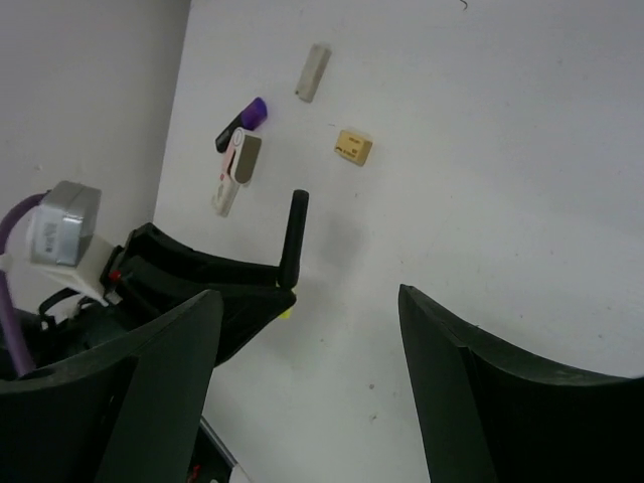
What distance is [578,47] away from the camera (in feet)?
0.807

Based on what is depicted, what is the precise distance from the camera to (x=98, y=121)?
2.140 ft

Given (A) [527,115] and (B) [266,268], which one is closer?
(A) [527,115]

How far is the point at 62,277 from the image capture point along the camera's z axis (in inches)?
9.52

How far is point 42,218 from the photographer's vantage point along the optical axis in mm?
225

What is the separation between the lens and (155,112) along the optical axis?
2.322 ft

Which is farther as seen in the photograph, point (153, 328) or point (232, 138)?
point (232, 138)

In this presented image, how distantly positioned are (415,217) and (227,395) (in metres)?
0.353

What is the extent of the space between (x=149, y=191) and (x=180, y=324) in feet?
2.319

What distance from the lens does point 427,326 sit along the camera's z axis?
0.109m

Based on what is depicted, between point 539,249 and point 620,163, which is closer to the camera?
point 620,163

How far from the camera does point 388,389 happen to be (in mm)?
339

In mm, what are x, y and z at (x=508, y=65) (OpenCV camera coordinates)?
(130, -125, 276)

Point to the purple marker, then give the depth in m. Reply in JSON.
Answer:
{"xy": [247, 119], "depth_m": 0.479}

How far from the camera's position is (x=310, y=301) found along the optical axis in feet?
1.353

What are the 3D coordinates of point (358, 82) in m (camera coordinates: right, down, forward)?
(0.033, -0.154, 0.376)

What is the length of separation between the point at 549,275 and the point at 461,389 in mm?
208

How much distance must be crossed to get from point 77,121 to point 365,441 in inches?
25.12
